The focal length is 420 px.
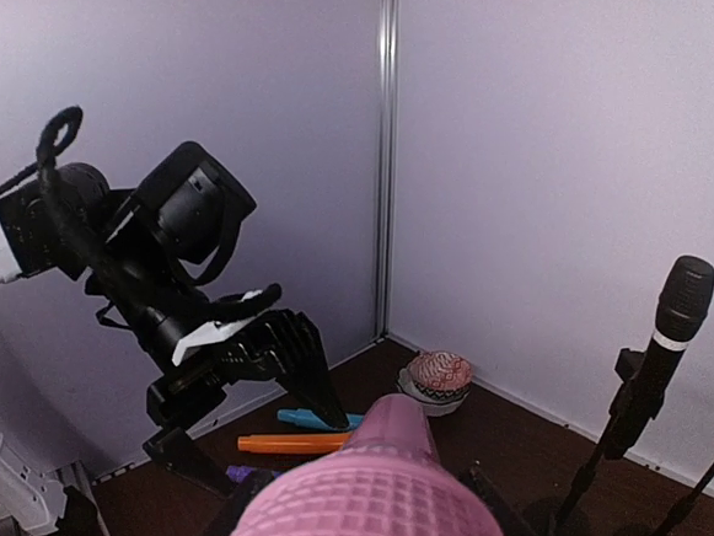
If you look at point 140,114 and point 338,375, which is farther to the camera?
point 338,375

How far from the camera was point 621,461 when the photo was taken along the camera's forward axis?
578 mm

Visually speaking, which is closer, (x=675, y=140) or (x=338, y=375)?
(x=675, y=140)

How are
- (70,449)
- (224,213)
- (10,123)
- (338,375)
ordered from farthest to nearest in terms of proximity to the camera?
(338,375), (70,449), (10,123), (224,213)

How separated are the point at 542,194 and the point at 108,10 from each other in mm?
715

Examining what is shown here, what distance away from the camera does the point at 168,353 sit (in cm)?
24.4

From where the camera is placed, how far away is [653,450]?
0.573m

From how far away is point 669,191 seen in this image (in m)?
0.486

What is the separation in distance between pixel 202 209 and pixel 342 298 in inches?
25.55

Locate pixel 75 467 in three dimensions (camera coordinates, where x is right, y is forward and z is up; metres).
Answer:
(-0.480, 0.543, -0.341)

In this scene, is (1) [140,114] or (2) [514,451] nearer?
(1) [140,114]

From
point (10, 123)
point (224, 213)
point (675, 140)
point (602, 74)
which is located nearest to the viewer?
point (224, 213)

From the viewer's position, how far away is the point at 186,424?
9.60 inches

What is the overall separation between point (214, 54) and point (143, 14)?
0.129 meters

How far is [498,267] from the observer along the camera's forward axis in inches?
29.38

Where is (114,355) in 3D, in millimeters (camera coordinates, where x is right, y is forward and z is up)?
(-382, 573, -139)

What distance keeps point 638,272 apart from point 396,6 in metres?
0.670

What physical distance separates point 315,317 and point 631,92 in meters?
0.709

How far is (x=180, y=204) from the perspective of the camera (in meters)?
0.253

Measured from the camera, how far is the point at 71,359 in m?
0.524

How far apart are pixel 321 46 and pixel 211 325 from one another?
0.605 meters

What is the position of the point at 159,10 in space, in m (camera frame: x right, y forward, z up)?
(-0.276, 0.460, 0.358)

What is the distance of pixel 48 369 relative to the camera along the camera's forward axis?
1.636 feet
